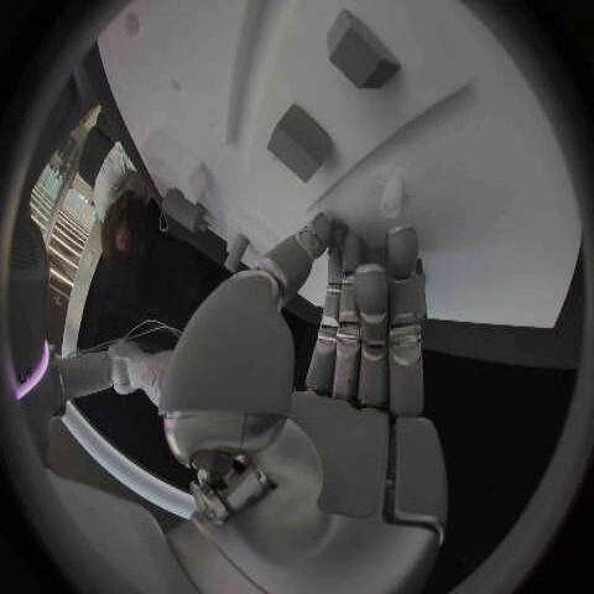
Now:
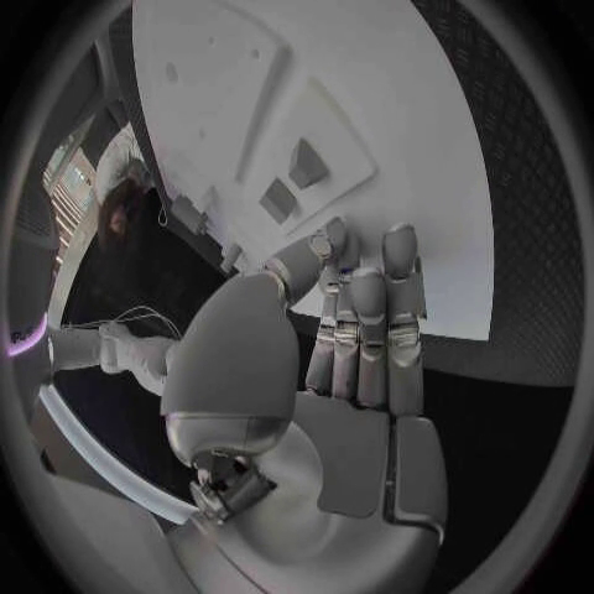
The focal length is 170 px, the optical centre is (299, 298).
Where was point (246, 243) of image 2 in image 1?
[253, 230]
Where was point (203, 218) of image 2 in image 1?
[199, 211]
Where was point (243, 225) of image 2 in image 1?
[247, 208]
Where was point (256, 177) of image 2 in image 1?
[259, 121]
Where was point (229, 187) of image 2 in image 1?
[223, 157]
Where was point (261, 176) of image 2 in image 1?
[267, 115]
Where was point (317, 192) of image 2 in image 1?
[366, 119]
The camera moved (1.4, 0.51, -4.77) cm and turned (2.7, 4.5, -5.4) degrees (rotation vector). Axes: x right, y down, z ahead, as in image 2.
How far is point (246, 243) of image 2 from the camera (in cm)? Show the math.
In image 1: (253, 230)
Lens distortion: too large to triangulate
Depth ≈ 21.1 cm
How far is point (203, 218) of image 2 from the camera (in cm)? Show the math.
In image 1: (199, 211)
Lens distortion: too large to triangulate
Depth ≈ 23.4 cm
